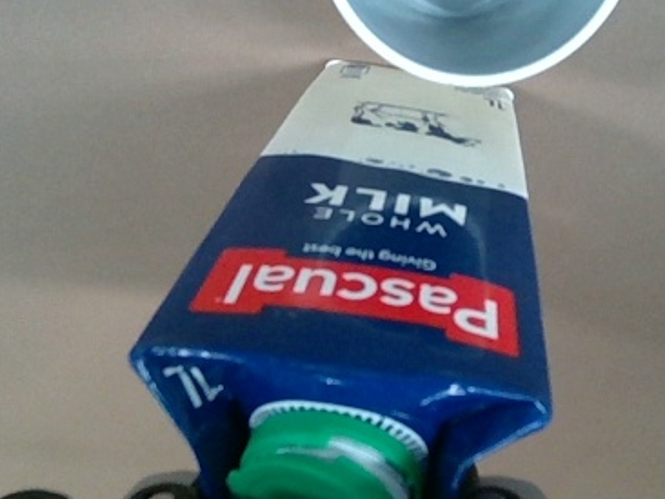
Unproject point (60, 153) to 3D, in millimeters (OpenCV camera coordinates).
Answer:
(-116, -42, 312)

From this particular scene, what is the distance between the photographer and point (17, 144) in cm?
31.3

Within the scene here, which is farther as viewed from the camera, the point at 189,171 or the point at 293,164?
the point at 189,171

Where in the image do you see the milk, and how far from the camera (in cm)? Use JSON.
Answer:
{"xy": [377, 287], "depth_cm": 12.1}

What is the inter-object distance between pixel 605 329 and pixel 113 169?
23.4 cm

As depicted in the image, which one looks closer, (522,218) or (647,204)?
(522,218)

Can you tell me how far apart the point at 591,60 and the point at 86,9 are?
0.663 ft

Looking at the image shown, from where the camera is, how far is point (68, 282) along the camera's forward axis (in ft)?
1.12

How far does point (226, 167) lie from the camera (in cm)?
30.7

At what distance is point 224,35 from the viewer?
28.1cm

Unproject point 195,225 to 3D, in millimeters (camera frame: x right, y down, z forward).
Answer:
(-60, -11, 321)

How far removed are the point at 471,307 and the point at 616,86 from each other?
7.61 inches

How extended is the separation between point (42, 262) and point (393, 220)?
0.808ft

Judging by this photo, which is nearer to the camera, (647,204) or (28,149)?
(647,204)

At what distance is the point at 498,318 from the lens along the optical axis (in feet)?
0.39

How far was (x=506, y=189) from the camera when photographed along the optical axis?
15.9cm

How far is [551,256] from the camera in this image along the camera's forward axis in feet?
1.01

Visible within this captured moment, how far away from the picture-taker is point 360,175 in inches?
6.14
